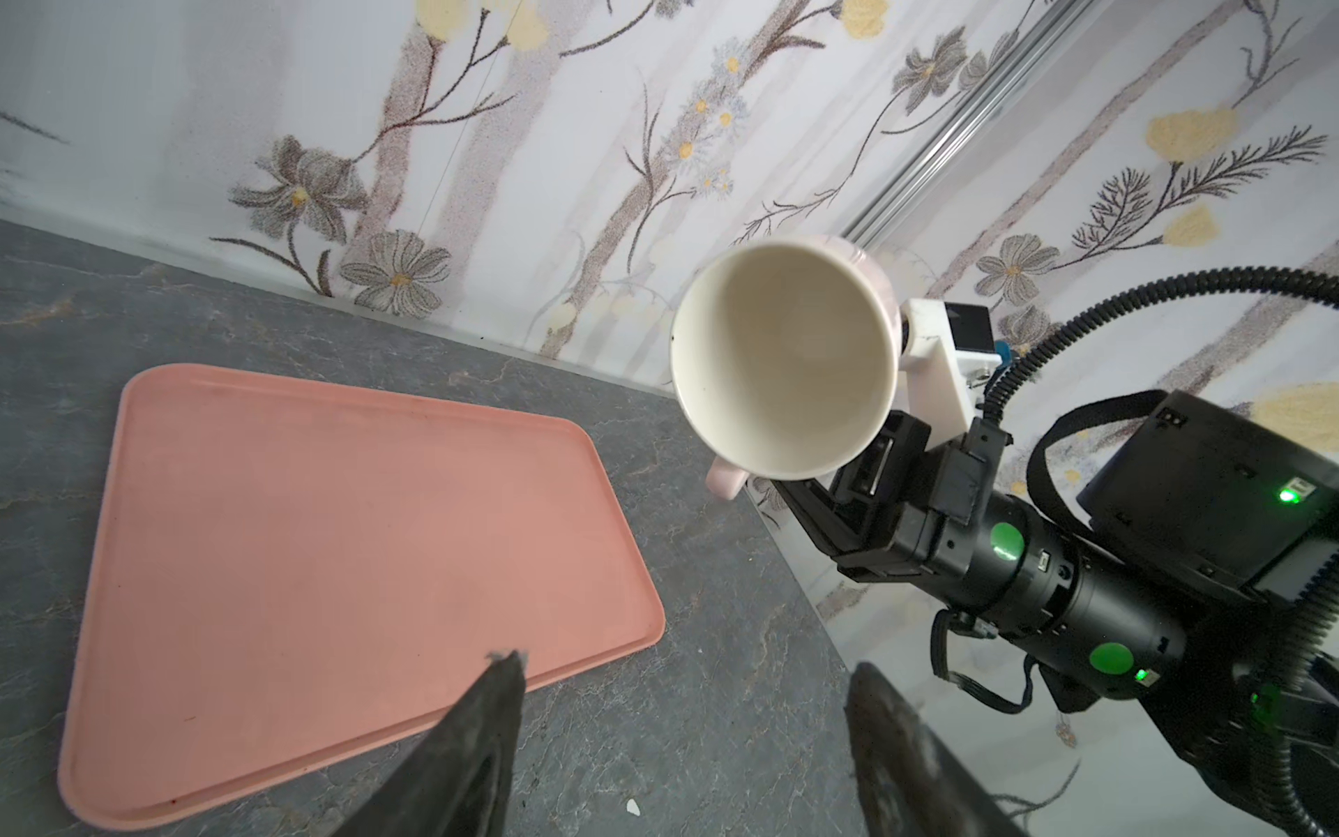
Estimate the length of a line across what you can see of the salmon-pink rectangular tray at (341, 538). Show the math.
Physical span ≈ 27.2 cm
Edge pixels: (243, 372), (378, 746)
Span in pixels = √((378 − 243)² + (746 − 372)²) = 398 px
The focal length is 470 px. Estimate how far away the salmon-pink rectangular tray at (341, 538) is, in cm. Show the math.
Depth = focal length × physical span / span in pixels = 470 × 27.2 / 398 = 32.1 cm
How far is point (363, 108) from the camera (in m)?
0.41
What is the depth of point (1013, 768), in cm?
61.0
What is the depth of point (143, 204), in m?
0.39
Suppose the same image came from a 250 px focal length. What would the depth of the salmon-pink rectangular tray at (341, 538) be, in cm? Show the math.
Depth = focal length × physical span / span in pixels = 250 × 27.2 / 398 = 17.1 cm
